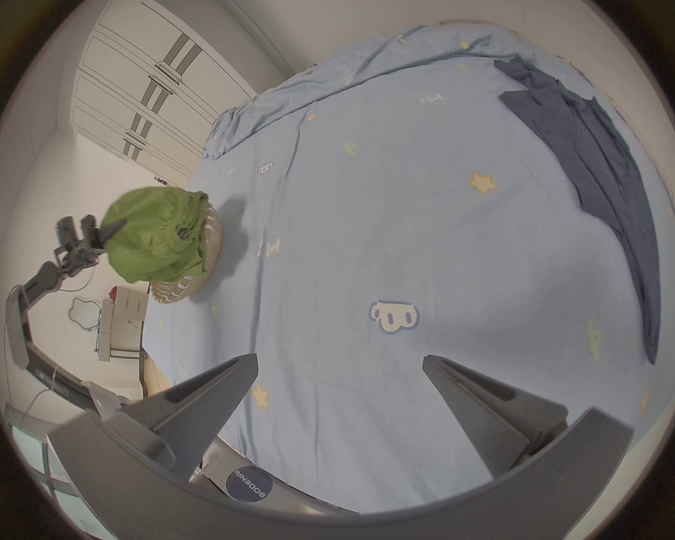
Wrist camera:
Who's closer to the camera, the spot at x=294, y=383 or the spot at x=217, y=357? the spot at x=294, y=383
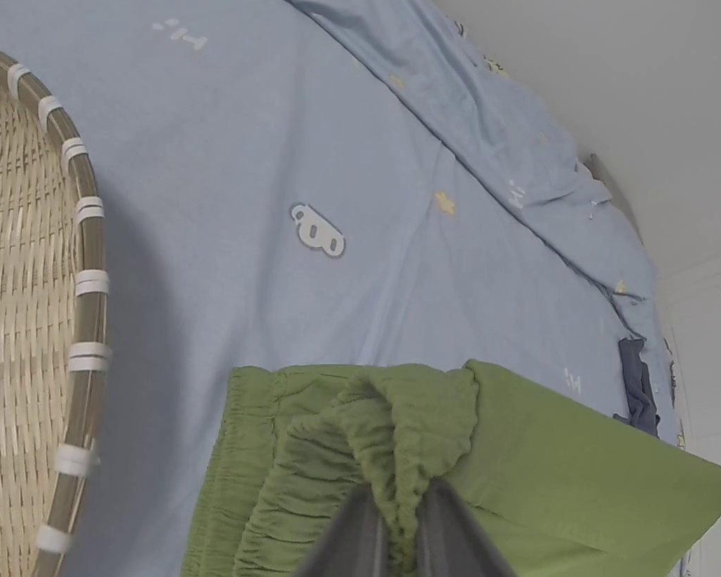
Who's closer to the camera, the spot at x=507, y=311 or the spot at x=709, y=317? the spot at x=507, y=311
